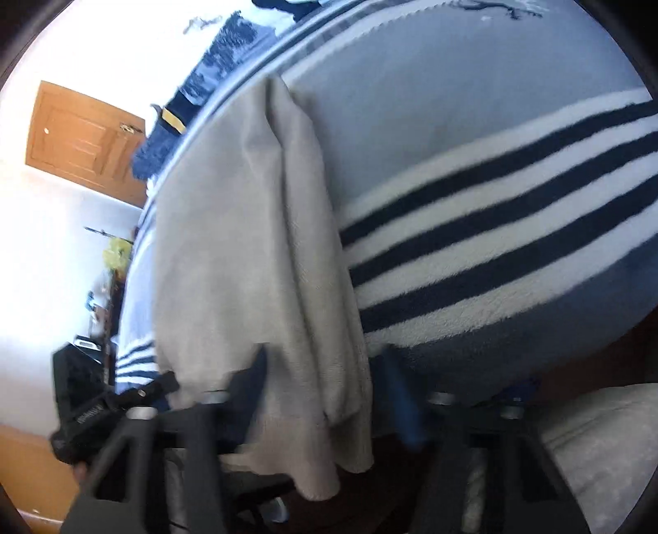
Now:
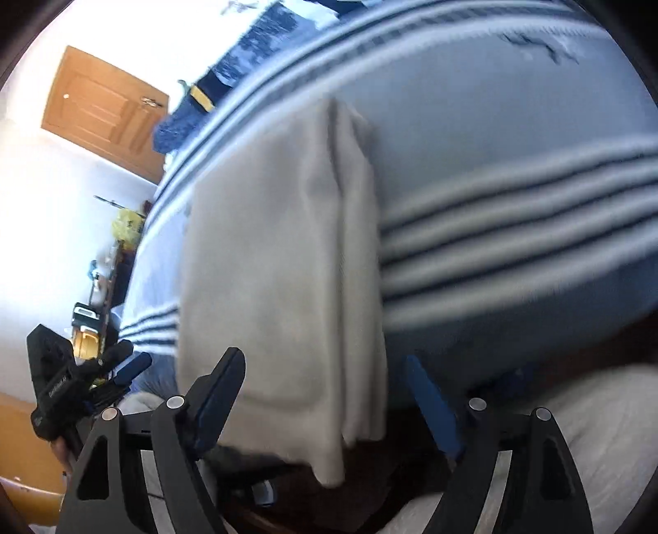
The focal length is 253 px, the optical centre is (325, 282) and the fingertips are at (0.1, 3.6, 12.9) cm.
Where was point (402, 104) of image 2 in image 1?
[348, 93]
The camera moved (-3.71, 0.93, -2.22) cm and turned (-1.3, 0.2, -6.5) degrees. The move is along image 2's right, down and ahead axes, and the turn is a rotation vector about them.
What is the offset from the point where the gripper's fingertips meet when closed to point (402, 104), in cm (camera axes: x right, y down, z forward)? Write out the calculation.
Same point in image 1: (348, 93)
Lens distortion: too large to triangulate
Estimated depth: about 18.4 cm
Right of the camera: about 7.2 cm
Down from the camera: about -16.6 cm
From the fingertips = (right, down, depth) - fingertips = (7.2, -16.6, 18.4) - (0.1, 3.6, 12.9) = (7.1, -20.2, 5.5) cm
Would the fingertips close on that exact spot? no
